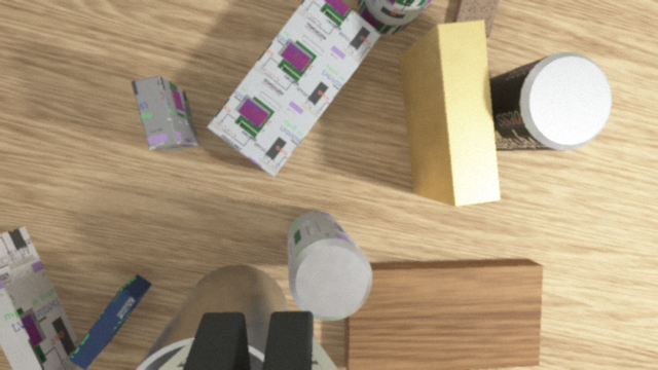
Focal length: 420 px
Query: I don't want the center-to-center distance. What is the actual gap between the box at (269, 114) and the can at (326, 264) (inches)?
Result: 1.7
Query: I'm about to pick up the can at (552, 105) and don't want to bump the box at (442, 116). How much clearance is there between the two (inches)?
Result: 0.4
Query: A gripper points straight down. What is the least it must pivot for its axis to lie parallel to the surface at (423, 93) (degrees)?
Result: 0
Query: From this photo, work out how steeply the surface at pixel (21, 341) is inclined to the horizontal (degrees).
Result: 0
